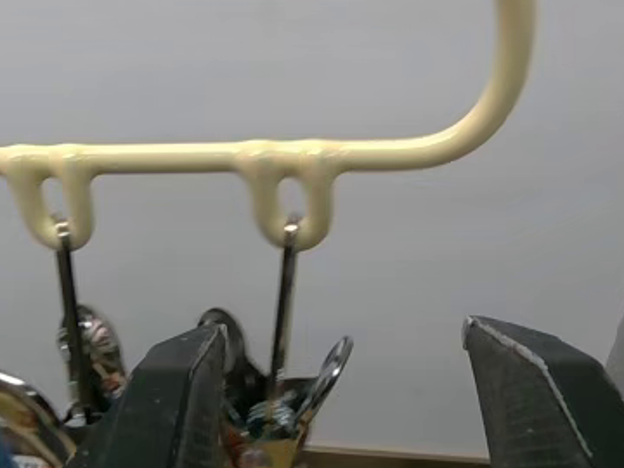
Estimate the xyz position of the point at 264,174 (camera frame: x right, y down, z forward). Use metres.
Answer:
(-0.012, -0.014, 0.164)

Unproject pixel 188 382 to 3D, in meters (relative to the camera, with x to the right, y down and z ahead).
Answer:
(-0.015, 0.017, 0.078)

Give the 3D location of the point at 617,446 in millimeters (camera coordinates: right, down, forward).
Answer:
(31, 22, 68)

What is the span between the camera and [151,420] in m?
0.072

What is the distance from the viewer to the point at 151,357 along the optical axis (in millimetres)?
85

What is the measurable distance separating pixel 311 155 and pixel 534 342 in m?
0.085

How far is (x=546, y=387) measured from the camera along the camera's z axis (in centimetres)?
7.8

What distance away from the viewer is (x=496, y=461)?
9.5 cm

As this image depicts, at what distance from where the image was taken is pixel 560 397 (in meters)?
0.075

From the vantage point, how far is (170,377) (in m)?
0.079

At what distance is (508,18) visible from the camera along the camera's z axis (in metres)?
0.143

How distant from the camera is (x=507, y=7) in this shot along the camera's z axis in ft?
0.460

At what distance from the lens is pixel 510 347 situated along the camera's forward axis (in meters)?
0.090
